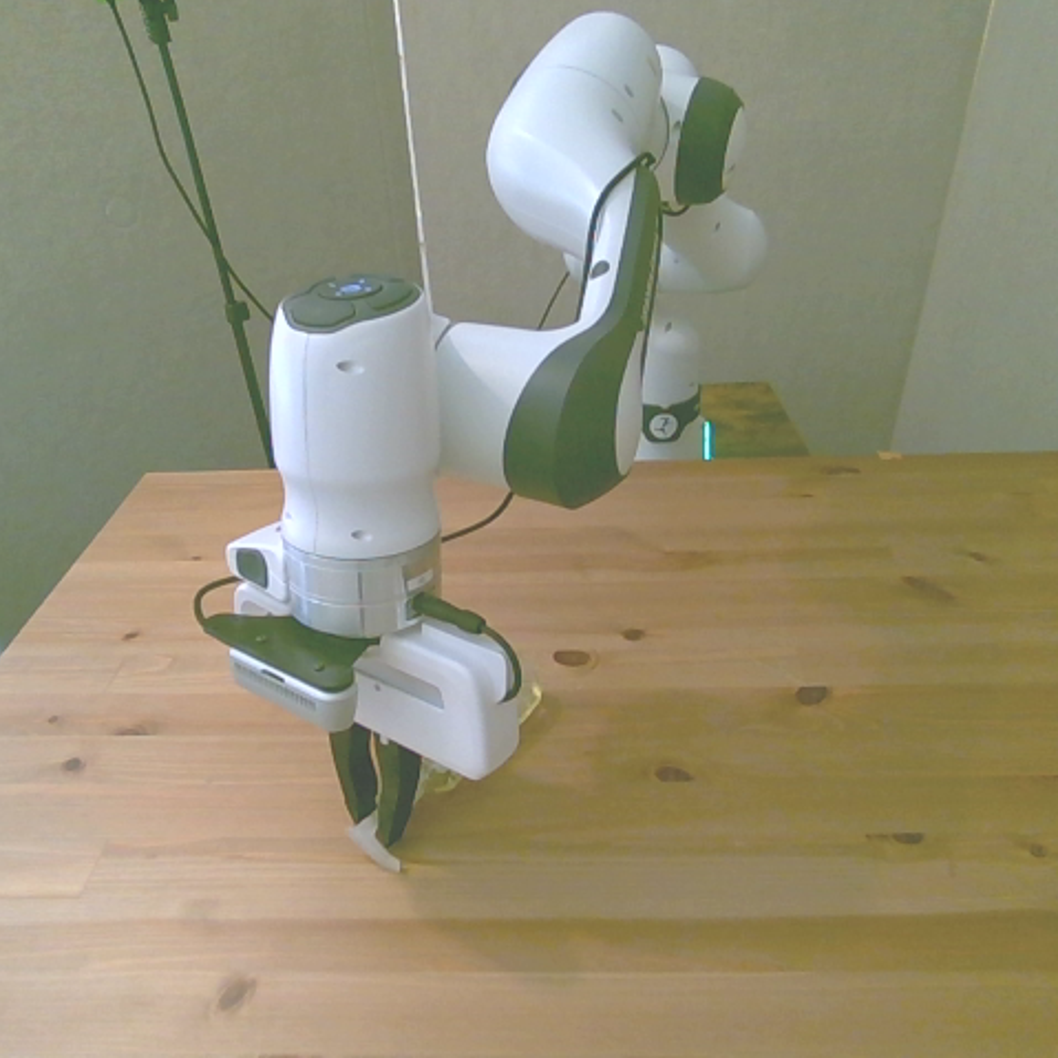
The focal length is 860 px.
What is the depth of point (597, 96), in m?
0.588
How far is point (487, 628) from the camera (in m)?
0.453
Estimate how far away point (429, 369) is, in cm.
43.7
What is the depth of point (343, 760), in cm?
55.5
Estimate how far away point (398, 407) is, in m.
0.421
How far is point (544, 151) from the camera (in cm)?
57.2
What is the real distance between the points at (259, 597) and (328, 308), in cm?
20.4
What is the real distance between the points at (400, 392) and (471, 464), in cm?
8.5
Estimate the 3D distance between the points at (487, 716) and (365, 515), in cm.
12.5
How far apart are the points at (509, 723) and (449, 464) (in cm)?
15.1
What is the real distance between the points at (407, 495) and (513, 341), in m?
0.109
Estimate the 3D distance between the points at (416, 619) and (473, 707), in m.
0.060
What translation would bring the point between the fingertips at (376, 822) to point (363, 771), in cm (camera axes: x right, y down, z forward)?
-0.7, -3.7, -1.0
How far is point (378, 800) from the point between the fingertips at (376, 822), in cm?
4.0
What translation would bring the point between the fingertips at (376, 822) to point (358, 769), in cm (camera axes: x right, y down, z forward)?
-0.9, -3.9, -1.5
